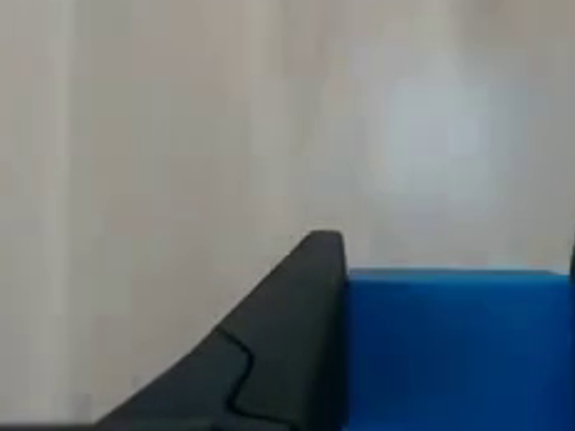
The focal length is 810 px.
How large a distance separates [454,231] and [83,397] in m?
0.073

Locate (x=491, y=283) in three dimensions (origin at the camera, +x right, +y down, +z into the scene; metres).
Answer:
(0.024, 0.008, 0.092)

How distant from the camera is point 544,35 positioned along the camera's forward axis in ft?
0.515

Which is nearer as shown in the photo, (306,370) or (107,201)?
(306,370)

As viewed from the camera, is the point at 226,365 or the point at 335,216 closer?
the point at 226,365

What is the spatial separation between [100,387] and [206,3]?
76mm

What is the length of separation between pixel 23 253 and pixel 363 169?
6.5cm

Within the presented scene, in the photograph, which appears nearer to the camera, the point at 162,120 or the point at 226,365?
the point at 226,365

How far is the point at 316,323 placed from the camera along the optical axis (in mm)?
81

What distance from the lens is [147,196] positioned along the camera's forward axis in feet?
0.512

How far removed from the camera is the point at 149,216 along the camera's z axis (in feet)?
0.510

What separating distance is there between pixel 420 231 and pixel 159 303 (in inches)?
1.96

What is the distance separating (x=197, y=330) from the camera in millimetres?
151

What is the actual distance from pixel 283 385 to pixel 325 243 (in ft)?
0.115

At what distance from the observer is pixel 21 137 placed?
0.524 feet

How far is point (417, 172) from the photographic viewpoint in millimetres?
154

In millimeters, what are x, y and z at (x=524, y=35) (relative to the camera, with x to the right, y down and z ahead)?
(48, -37, 157)

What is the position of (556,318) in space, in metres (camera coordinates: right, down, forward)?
(0.031, 0.012, 0.092)

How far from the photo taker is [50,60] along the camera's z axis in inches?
6.39

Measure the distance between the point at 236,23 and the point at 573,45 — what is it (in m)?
0.069

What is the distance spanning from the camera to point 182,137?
0.158m
